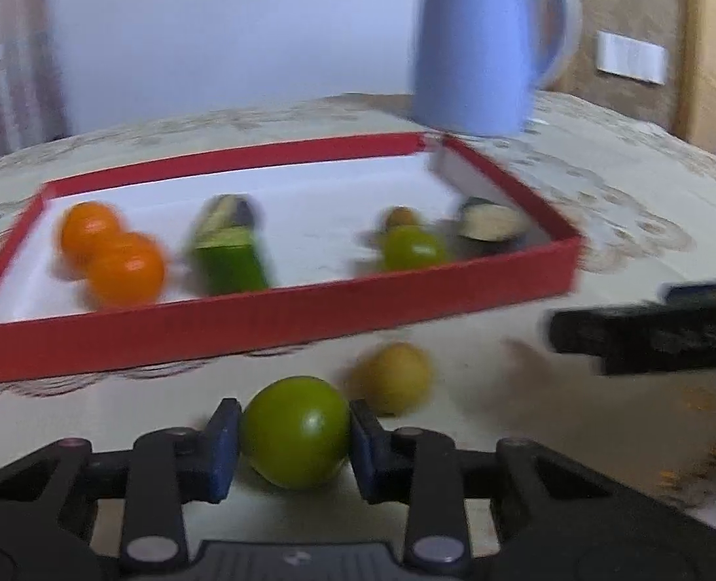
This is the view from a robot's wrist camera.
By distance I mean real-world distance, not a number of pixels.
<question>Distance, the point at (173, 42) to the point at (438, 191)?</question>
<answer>Around 100.1 cm</answer>
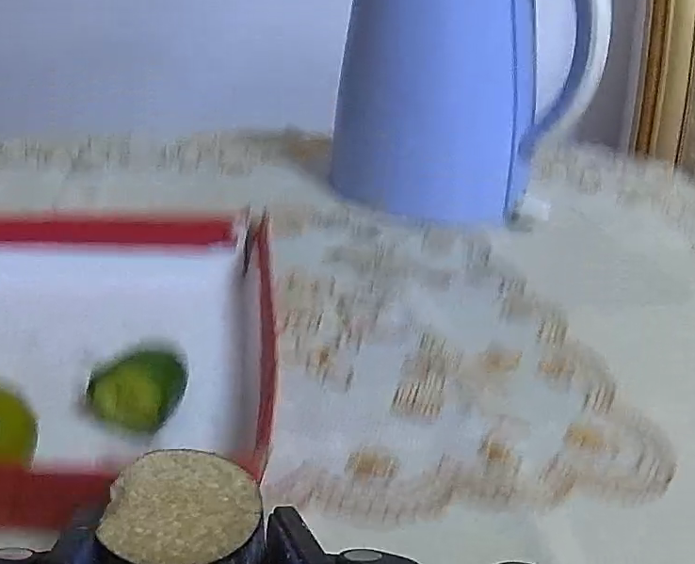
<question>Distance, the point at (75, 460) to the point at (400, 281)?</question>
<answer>Around 22.3 cm</answer>
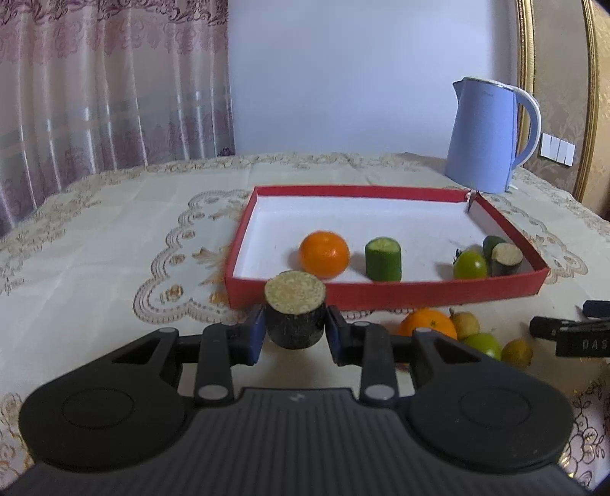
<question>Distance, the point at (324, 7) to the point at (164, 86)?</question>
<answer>Around 71.8 cm</answer>
